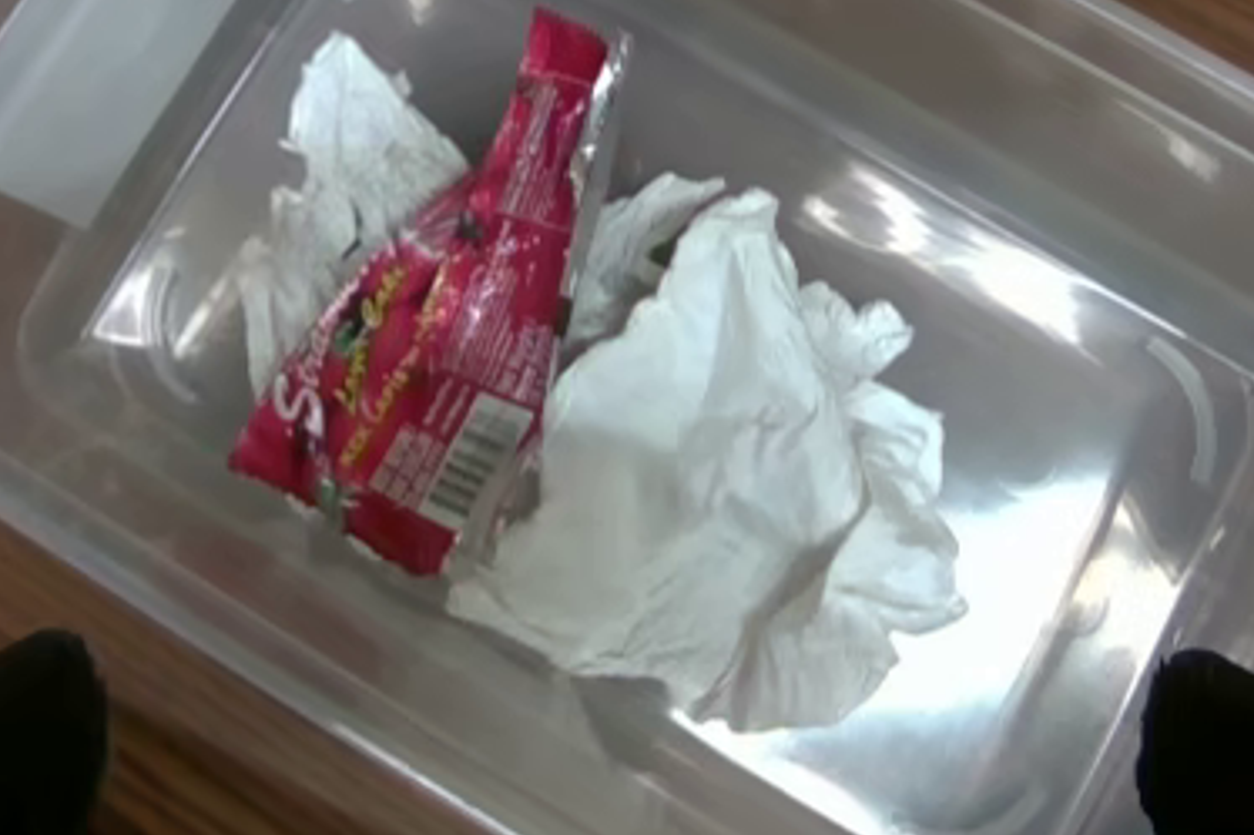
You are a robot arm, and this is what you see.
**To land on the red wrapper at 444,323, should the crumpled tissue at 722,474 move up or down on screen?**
up

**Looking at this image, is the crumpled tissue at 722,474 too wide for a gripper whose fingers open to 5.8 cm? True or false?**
true

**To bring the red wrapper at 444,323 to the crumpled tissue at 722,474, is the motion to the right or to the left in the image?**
right

